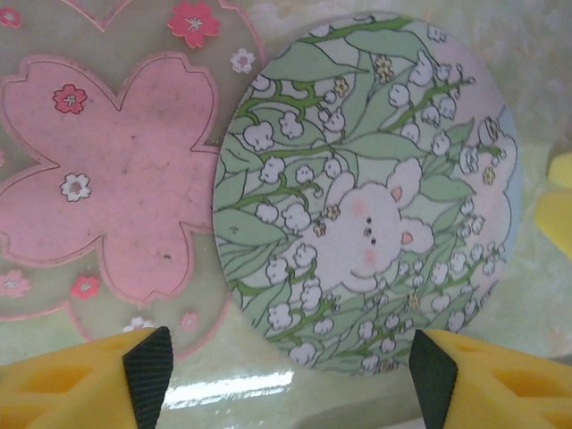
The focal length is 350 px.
| distance camera to pixel (x=374, y=34) | 0.16 m. |
| pixel (x=288, y=396) vs pixel (x=56, y=77) closest | Pixel (x=56, y=77). |
| pixel (x=394, y=29) distance from lens | 0.17 m. |
| sensor-to-pixel (x=410, y=216) distance | 0.18 m. |
| distance pixel (x=288, y=396) to pixel (x=374, y=34) | 0.18 m. |
| lens-to-pixel (x=10, y=104) distance | 0.12 m. |
| pixel (x=519, y=310) z distance from camera | 0.22 m. |
